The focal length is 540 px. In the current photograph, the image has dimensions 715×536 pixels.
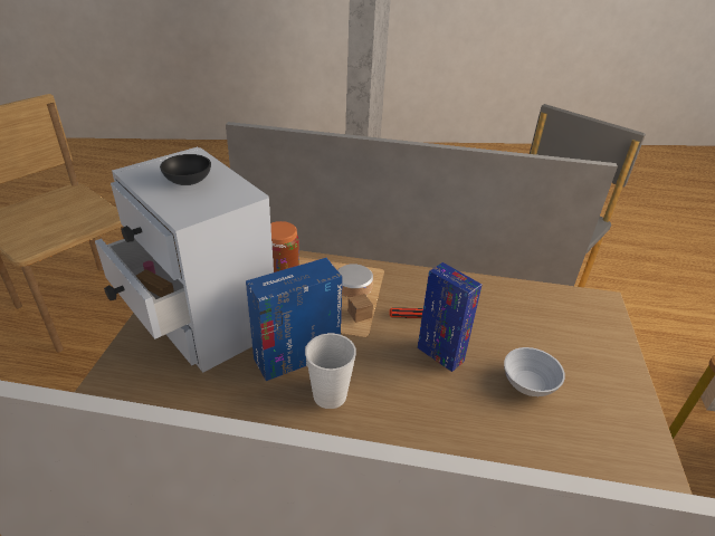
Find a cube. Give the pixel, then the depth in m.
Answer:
(360, 307), 1.097 m

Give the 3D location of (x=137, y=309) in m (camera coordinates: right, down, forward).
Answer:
(-0.371, 0.071, 0.916)

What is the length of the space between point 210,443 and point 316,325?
1.316 ft

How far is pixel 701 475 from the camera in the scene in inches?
73.29

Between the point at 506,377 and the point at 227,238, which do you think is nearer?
the point at 227,238

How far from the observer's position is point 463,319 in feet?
3.087

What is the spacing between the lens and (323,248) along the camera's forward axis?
1704 millimetres

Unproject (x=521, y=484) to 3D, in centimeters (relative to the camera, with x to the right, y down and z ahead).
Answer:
(16.3, 21.5, 54.0)

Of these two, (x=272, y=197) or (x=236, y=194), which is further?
(x=272, y=197)

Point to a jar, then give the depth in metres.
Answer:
[284, 246], 1.166 metres

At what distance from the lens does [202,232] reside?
842 mm

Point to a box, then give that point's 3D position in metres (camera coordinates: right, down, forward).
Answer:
(448,315), at (0.162, 0.084, 0.963)

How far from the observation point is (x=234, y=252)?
0.905m

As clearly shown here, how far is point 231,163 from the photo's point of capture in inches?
62.03

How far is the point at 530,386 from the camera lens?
0.996m

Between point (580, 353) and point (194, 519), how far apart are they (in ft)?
2.522

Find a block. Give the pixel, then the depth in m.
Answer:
(155, 284), 0.980 m

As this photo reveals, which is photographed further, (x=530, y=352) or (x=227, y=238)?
(x=530, y=352)

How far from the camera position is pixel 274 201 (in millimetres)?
1630

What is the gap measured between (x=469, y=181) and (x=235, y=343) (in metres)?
0.809

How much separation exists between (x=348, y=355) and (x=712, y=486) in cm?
161.8
